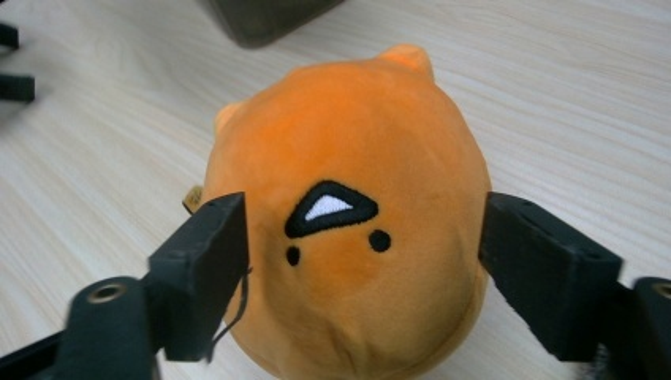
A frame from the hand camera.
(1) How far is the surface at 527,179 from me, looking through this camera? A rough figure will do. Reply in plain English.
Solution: Around 208 millimeters.
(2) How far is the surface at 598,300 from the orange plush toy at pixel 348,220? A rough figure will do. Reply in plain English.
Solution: Around 57 millimeters, point to point.
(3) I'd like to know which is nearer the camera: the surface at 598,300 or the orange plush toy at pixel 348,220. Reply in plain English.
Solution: Going with the surface at 598,300.
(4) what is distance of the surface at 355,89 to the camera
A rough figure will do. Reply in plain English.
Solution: About 107 millimeters from the camera.
